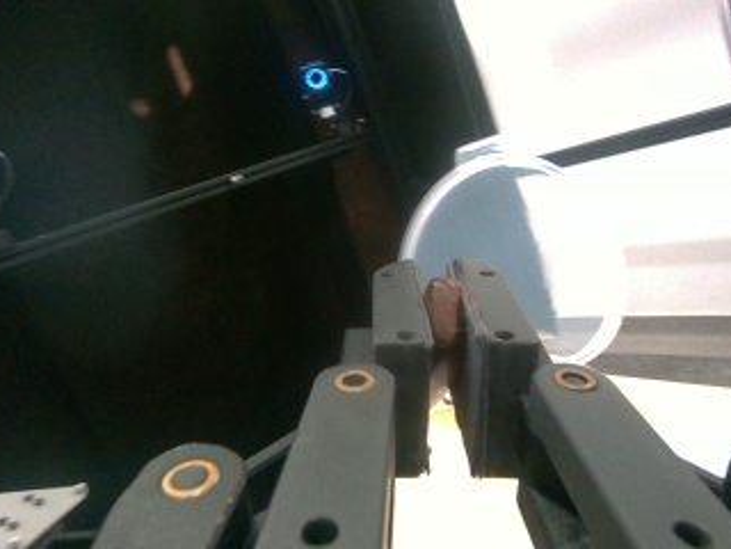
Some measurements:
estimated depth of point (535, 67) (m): 1.64
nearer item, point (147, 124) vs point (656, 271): point (147, 124)
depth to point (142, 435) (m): 1.25
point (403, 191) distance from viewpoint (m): 1.66
